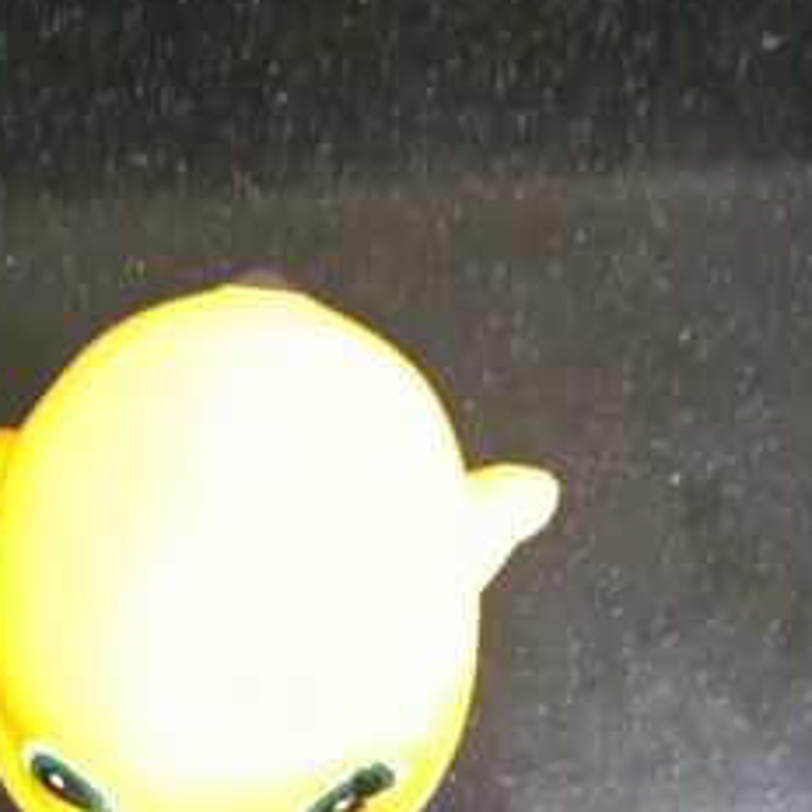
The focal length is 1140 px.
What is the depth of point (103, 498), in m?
0.114
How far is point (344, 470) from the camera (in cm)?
11.7
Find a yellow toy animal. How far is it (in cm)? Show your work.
Pixel: (246, 547)
Edges: (22, 430), (439, 772)
Span in the image = sqrt((439 - 22)^2 + (772 - 430)^2) = 539 px
Physical span ≈ 5.8 cm
Depth = focal length * physical span / span in the image = 1140 * 5.8 / 539 = 12.3 cm
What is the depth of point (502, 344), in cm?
26.4
